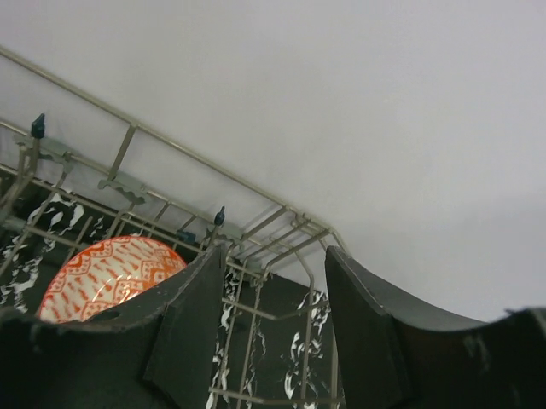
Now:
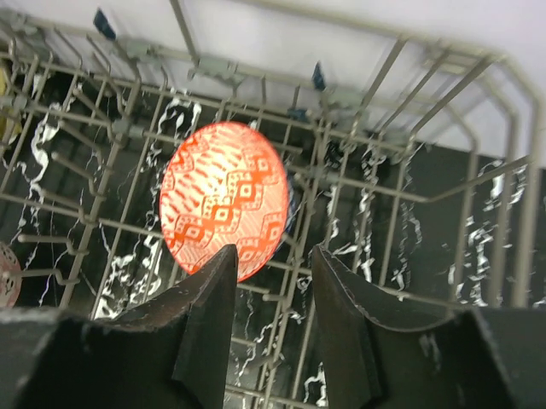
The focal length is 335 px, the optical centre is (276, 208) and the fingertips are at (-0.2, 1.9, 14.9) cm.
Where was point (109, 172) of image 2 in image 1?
out of view
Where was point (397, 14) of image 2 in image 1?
[285, 193]
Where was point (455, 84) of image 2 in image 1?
[306, 239]
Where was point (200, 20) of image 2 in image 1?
[138, 151]
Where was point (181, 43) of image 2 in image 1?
[109, 160]
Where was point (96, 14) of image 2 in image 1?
[38, 117]
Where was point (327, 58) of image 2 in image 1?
[225, 203]
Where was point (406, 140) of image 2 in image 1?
[262, 269]
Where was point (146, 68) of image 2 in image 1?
[44, 164]
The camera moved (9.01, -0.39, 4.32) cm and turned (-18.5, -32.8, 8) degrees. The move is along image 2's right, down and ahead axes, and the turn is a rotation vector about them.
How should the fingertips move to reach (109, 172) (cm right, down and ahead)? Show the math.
In image 1: out of view, so can't triangulate
Depth ≈ 30.0 cm
Right of the camera = (x - centre x) * depth / focal length = (109 - 276) * 30.0 / 335 = -15.0 cm
Down from the camera = (y - centre y) * depth / focal length = (172 - 208) * 30.0 / 335 = -3.2 cm
From the fingertips = (right, down, depth) - fingertips = (-15.0, -3.2, 30.0) - (-0.2, 1.9, 14.9) = (-14.8, -5.1, 15.1) cm
Would closing now pinch that exact spot? no
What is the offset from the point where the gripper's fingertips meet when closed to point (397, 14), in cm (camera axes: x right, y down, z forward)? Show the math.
In image 1: (285, 193)
Lens distortion: small
Without the rotation = (285, 193) rotated by (18.5, 32.8, -8) degrees = (504, 41)
Shift in x = 504 - 397 = 107 px
Pixels from centre = 504 - 276 = 228 px
Depth = (focal length * move right - pixels from centre * move ahead) / shift = (335 * 9.01 - 228 * 4.32) / 107 = (3018.35 - 984.96) / 107 = 2033.39 / 107 = 19.0 cm
Right of the camera ≈ 7.0 cm
Down from the camera ≈ -11.1 cm
From the fingertips = (right, down, depth) - fingertips = (7.0, -11.1, 19.0) - (-0.2, 1.9, 14.9) = (7.2, -13.0, 4.1) cm
Would closing now pinch that exact spot? no
